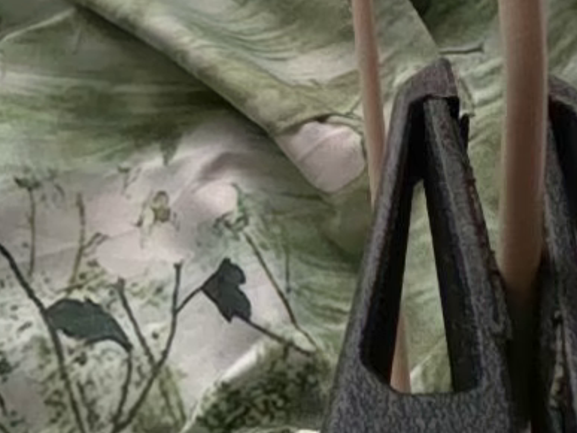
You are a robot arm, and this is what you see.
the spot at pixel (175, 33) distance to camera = 27.6 centimetres.
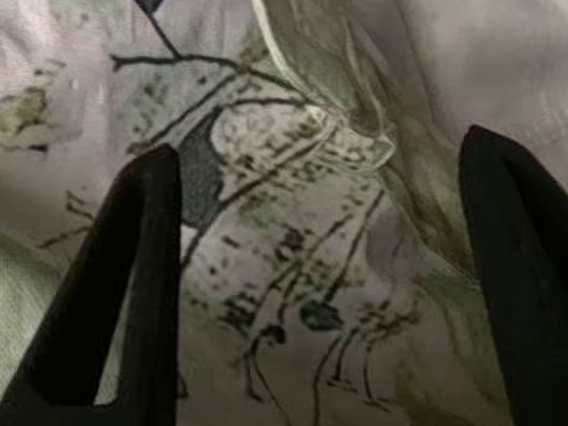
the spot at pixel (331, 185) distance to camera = 16.3 centimetres.
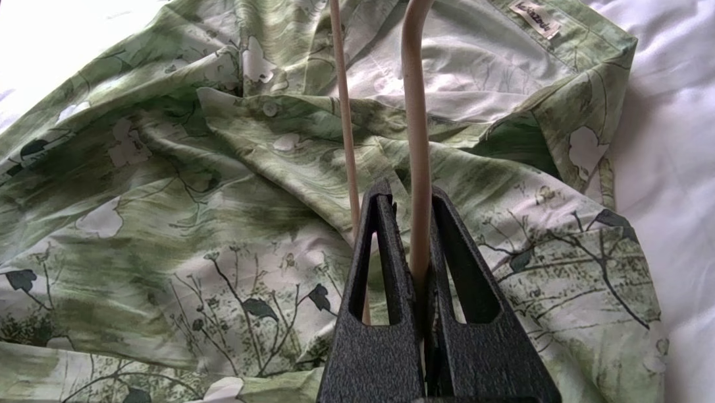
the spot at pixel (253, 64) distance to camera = 37.1 centimetres.
